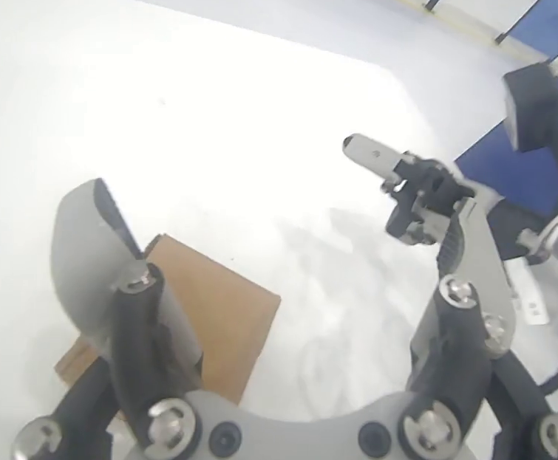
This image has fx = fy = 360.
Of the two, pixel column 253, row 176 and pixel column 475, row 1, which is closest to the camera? pixel column 253, row 176
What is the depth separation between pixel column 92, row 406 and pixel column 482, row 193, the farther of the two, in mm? 141mm
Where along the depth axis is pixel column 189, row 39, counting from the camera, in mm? 443mm
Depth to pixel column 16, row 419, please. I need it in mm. 207mm
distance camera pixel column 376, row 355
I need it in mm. 328mm
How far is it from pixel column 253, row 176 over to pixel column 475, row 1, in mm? 4166mm
